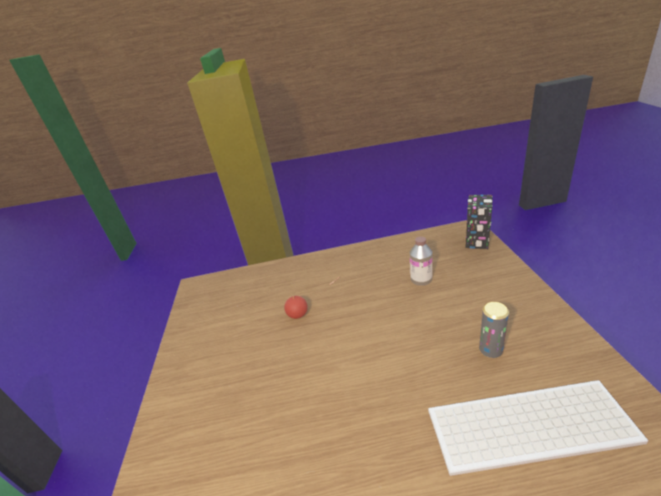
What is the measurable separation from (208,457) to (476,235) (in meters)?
0.969

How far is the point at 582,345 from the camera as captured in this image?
2.853 feet

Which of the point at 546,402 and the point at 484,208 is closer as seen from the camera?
the point at 546,402

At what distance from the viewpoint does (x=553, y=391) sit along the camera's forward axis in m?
0.769

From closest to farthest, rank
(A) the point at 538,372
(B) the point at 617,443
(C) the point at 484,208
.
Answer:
(B) the point at 617,443, (A) the point at 538,372, (C) the point at 484,208

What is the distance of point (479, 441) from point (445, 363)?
19.9cm

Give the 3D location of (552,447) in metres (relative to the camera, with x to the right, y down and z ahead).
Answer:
(0.402, 0.362, 0.680)

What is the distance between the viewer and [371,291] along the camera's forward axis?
44.81 inches

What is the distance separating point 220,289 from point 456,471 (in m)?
0.879

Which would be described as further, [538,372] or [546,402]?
[538,372]

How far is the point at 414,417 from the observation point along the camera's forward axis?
2.576 ft

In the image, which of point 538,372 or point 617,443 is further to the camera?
point 538,372

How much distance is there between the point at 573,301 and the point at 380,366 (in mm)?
1509

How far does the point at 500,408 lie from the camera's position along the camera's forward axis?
2.476 feet

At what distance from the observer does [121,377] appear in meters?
1.950

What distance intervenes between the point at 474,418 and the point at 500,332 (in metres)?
0.194

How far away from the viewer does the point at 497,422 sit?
73.2 cm

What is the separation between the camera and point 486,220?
117.2cm

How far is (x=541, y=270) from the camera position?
2.146 m

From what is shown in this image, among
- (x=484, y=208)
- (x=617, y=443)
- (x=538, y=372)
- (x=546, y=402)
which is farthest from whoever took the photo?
(x=484, y=208)

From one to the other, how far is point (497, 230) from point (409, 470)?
2.160 meters

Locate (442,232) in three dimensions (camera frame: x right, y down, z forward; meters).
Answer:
(0.404, -0.055, 1.351)

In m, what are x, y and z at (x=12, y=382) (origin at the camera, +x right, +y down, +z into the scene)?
(-1.720, 0.730, 2.032)
